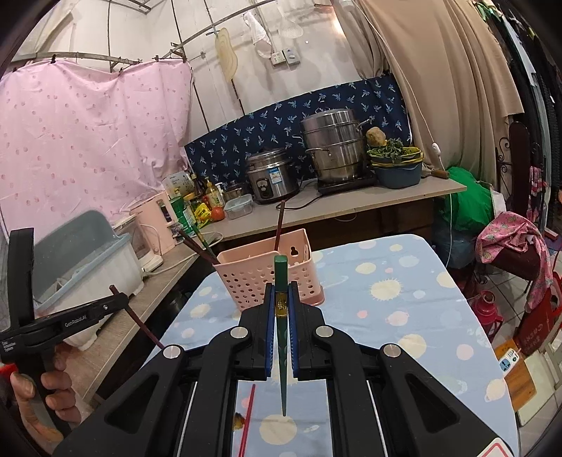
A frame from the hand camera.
Tell me the distance between the camera and point (171, 313). Reply in plain English. Close to 28.4 inches.
camera to point (223, 69) distance pls
Reply in plain English. Maybe 39.5 inches.
Between point (223, 69) and point (157, 297), how far is it? Reply in plain English. Around 50.3 inches.
